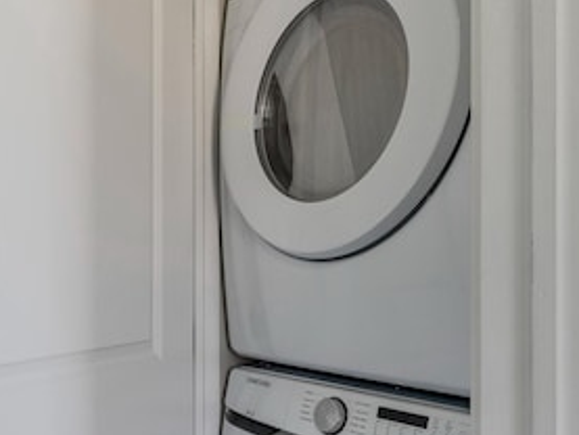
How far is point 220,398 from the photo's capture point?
1.21 m

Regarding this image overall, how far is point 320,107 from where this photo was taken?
1.12 metres

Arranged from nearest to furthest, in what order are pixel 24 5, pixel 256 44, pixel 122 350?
pixel 24 5 < pixel 122 350 < pixel 256 44

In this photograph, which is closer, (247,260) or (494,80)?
(494,80)

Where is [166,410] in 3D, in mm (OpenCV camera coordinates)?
(-239, 375, 1079)

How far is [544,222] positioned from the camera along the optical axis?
0.56 metres

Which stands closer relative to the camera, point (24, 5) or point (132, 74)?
point (24, 5)

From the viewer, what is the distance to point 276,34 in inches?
44.9

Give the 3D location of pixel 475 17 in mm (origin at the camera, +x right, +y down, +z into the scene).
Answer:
(165, -185, 629)

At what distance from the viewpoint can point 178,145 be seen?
1.15 m

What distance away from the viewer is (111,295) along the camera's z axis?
950 millimetres

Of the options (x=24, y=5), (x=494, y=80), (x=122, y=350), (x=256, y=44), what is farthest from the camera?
(x=256, y=44)

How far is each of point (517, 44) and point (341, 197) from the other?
0.43 metres

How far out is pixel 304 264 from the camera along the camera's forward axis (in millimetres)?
1071

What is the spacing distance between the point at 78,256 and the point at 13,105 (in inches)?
9.8

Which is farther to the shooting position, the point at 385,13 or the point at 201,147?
the point at 201,147

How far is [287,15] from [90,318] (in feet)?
2.13

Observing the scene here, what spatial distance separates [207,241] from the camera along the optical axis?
122 centimetres

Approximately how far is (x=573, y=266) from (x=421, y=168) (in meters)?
0.38

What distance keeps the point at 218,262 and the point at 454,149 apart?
541 mm

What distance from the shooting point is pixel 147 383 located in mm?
1027

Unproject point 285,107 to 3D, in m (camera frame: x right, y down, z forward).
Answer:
(-0.02, -0.21, 1.17)

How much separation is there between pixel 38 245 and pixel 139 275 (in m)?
0.25
